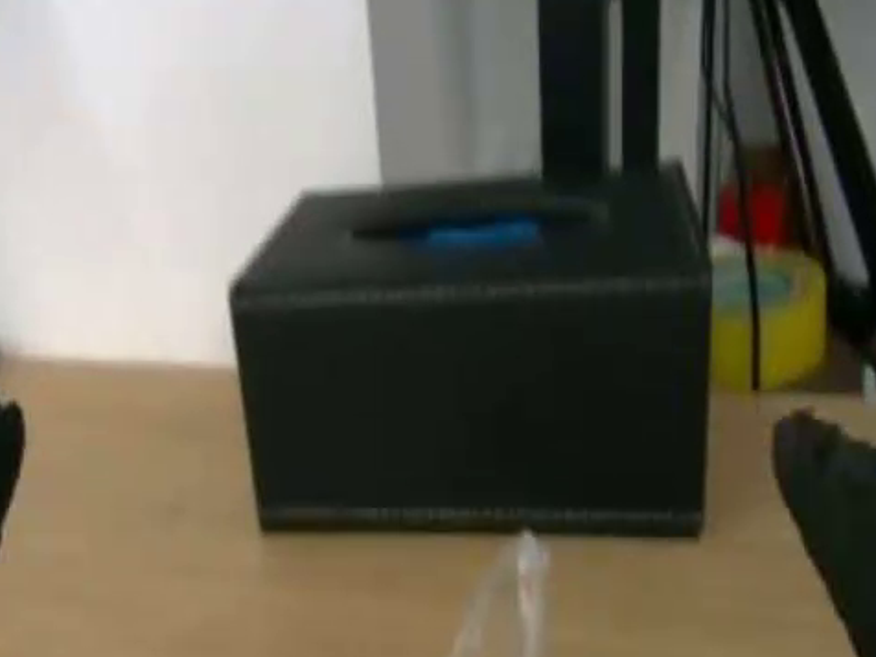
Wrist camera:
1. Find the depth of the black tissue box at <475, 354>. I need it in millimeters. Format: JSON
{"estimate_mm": 378}
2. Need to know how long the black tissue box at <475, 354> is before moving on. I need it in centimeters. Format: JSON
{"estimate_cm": 19.8}
